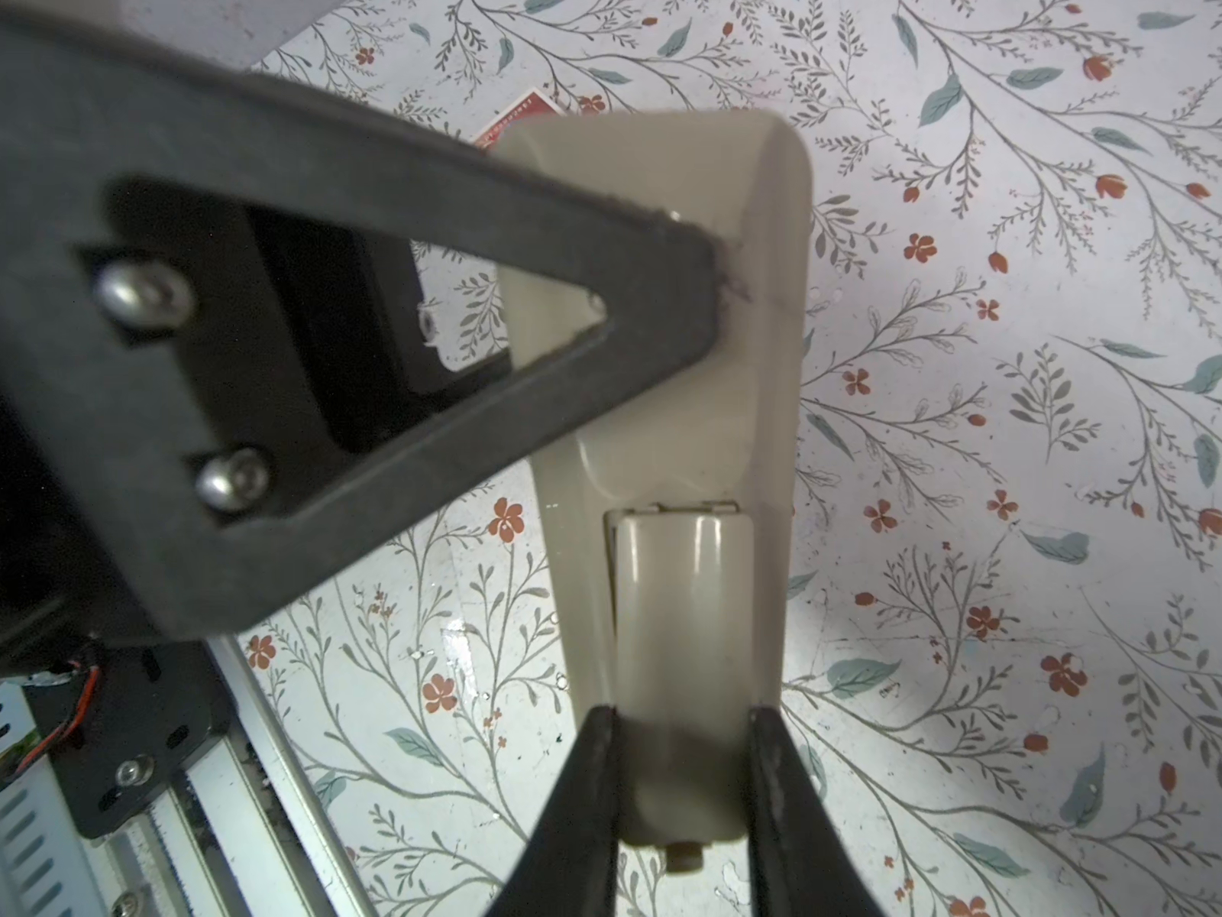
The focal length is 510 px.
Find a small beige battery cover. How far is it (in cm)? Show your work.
Pixel: (667, 482)
Edge pixels: (539, 503), (793, 472)
Apparent span = sqrt((793 - 539)^2 + (503 - 472)^2) = 256 px
Actual span: about 4.7 cm
Distance = focal length * actual span / apparent span = 510 * 4.7 / 256 = 9.4 cm
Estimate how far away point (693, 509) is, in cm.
8.8
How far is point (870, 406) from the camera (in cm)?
25.1
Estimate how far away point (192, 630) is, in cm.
6.7
